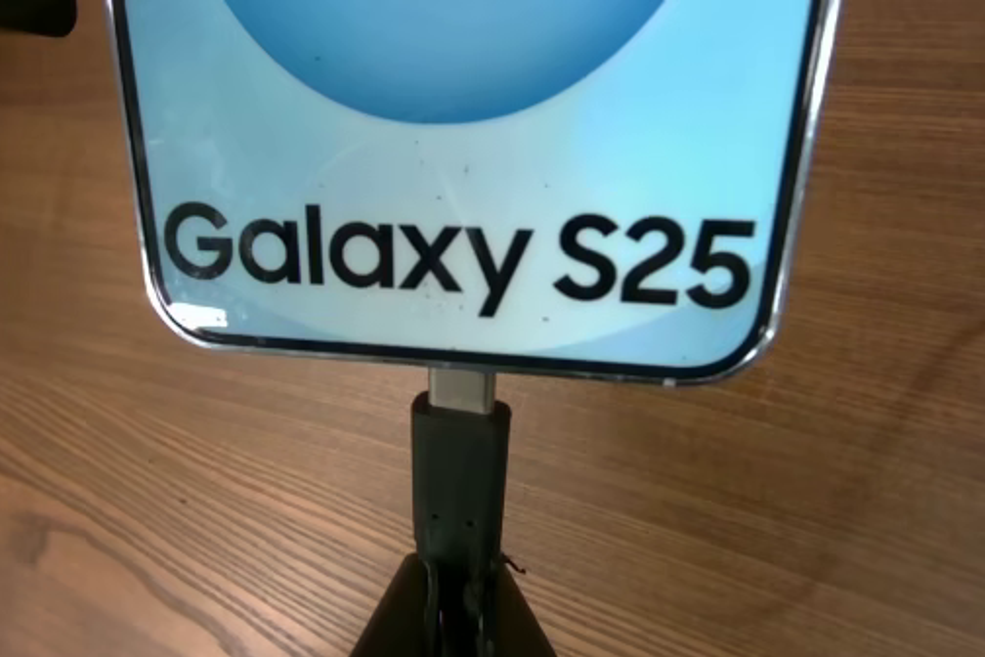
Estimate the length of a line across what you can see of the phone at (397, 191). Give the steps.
True span: about 6.8 cm
Opposite edges: (137, 191), (802, 191)
Span in the image = 802 - 137 = 665 px
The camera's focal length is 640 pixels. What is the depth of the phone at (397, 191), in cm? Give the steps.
Depth = focal length * true span / span in the image = 640 * 6.8 / 665 = 6.5 cm
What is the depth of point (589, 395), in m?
0.343
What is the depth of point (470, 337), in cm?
6.9
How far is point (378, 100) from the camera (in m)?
0.063
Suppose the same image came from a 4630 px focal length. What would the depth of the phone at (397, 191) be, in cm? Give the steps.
Depth = focal length * true span / span in the image = 4630 * 6.8 / 665 = 47.3 cm
